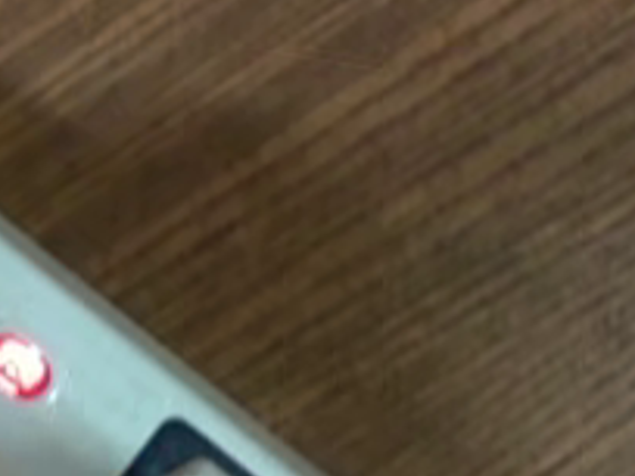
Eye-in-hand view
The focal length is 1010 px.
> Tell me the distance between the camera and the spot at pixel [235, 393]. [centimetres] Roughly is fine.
13 cm
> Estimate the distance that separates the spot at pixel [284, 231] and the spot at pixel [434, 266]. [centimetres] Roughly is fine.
2 cm
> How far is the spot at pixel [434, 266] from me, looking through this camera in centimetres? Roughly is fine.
13 cm
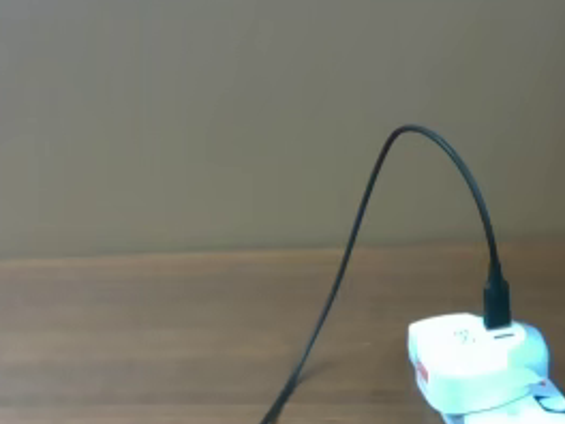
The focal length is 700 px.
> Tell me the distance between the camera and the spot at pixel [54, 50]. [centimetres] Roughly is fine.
61 cm
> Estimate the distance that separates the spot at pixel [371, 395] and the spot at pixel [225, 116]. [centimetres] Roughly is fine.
29 cm
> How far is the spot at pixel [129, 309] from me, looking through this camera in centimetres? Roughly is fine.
56 cm
